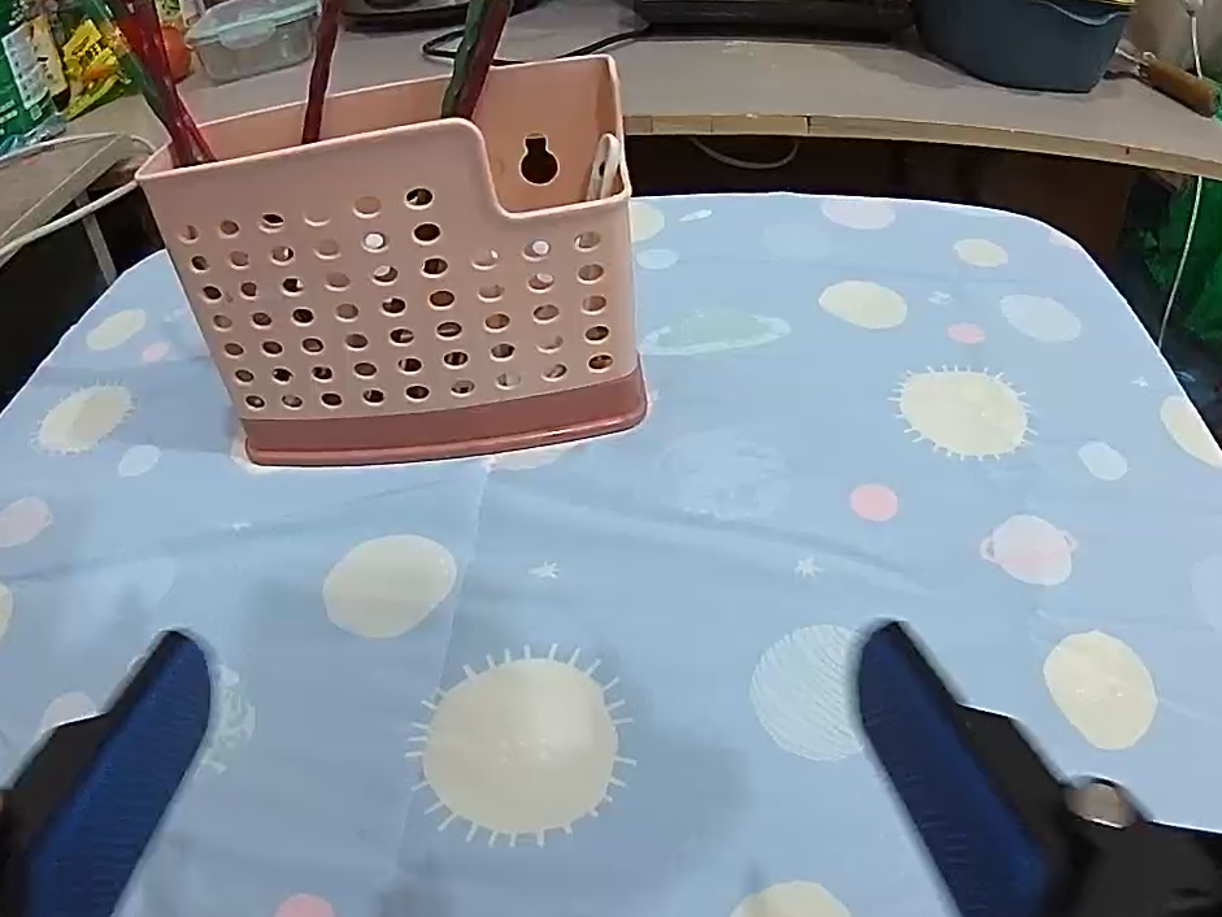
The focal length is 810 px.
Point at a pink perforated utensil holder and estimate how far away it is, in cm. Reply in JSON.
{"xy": [411, 285], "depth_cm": 29.6}
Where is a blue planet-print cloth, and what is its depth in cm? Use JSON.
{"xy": [533, 899], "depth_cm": 20.0}
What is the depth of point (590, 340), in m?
0.321
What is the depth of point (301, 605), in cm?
29.1
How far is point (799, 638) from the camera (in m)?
0.252
